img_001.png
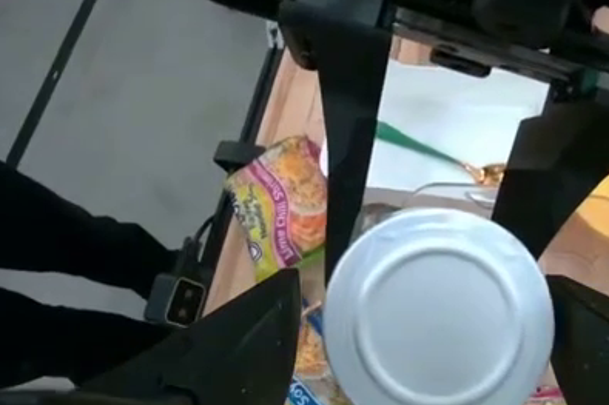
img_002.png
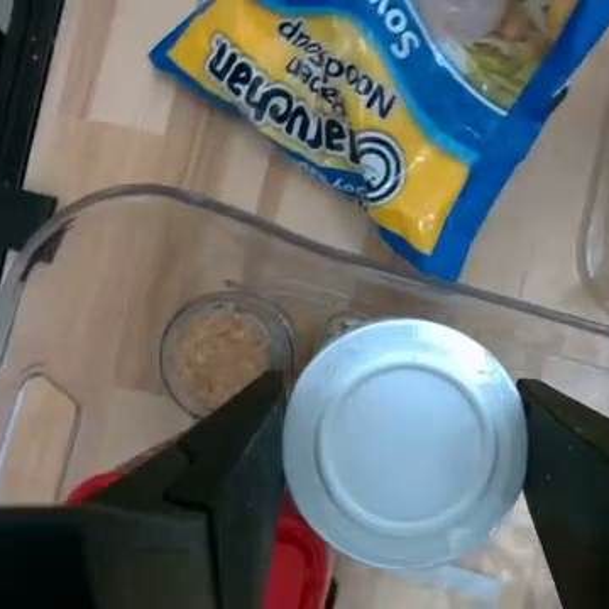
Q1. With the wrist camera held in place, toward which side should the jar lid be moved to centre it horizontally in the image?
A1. left

